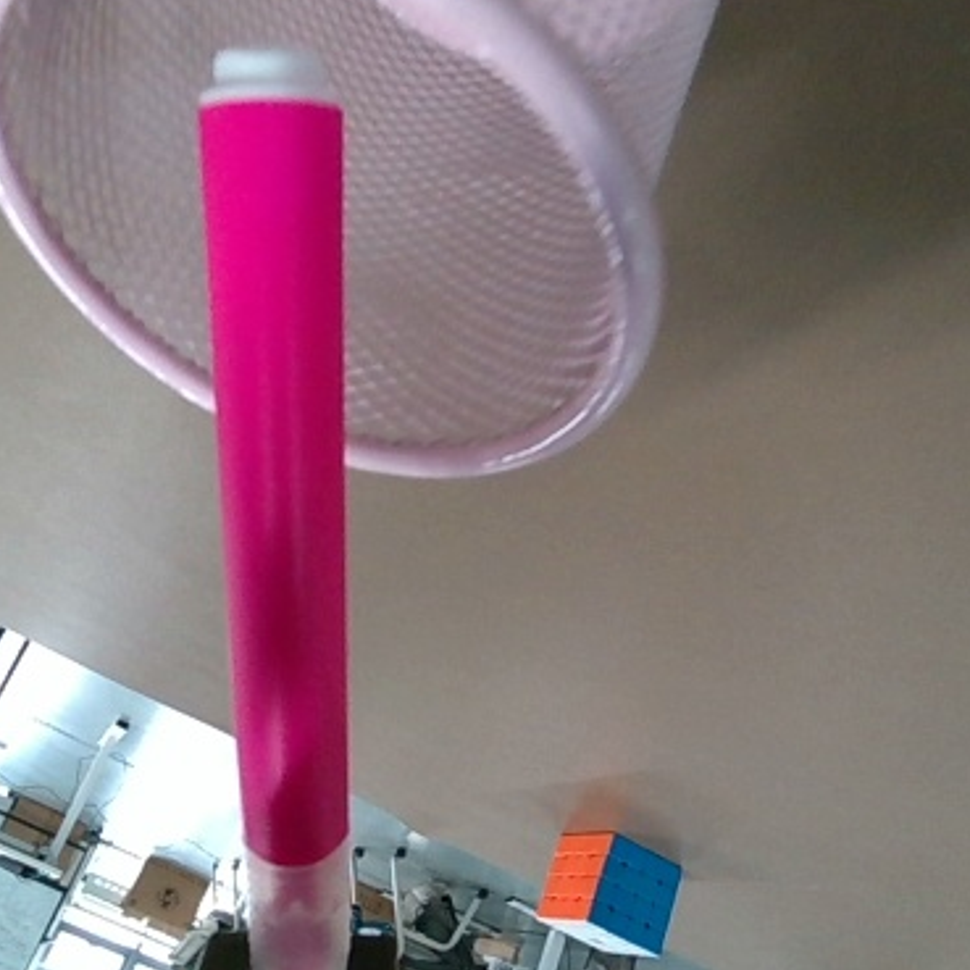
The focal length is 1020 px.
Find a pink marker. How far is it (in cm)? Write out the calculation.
Location: (274, 492)
Endpoints: (223, 561), (344, 560)
Size in pixels = √((344 − 223)² + (561 − 560)²) = 121 px
Real size ≈ 1.3 cm
Distance = focal length × real size / size in pixels = 1020 × 1.3 / 121 = 11.0 cm
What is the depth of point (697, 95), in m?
0.188
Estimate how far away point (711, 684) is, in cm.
40.3
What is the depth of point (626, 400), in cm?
27.1
